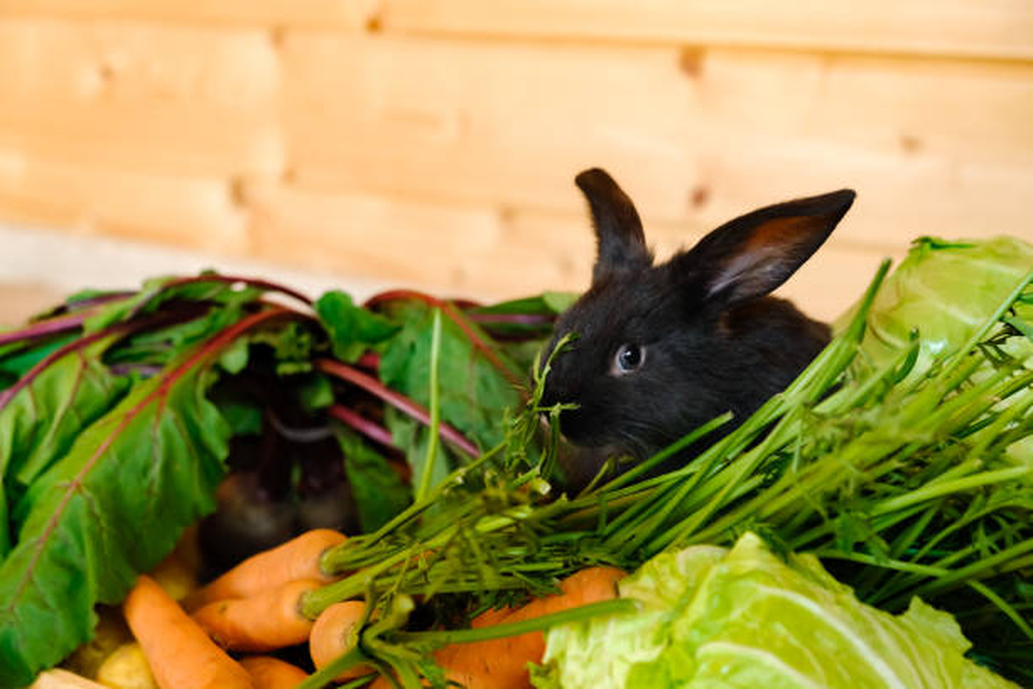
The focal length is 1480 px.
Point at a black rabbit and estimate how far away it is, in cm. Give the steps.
Location: (681, 325)
Edges: (562, 426), (853, 193)
Size in the image = √((853 - 562)² + (426 - 193)²) = 373 px
Real size ≈ 14.5 cm
Depth = focal length · real size / size in the image = 1480 · 14.5 / 373 = 57.5 cm
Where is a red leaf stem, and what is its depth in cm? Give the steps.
Location: (395, 401)
Edges: (318, 360), (480, 453)
Size in the image = √((480 - 318)² + (453 - 360)²) = 187 px
Real size ≈ 8.5 cm
Depth = focal length · real size / size in the image = 1480 · 8.5 / 187 = 67.3 cm
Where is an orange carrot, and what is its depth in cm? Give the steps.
Location: (270, 569)
Edges: (184, 605), (345, 537)
Size in the image = √((345 - 184)² + (605 - 537)²) = 175 px
Real size ≈ 7.1 cm
Depth = focal length · real size / size in the image = 1480 · 7.1 / 175 = 60.0 cm
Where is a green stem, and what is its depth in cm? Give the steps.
Location: (520, 625)
Edges: (394, 640), (640, 605)
Size in the image = √((640 - 394)² + (640 - 605)²) = 248 px
Real size ≈ 8.0 cm
Depth = focal length · real size / size in the image = 1480 · 8.0 / 248 = 47.7 cm
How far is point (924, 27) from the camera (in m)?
0.906
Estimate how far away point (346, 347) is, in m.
0.692
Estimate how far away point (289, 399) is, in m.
0.700
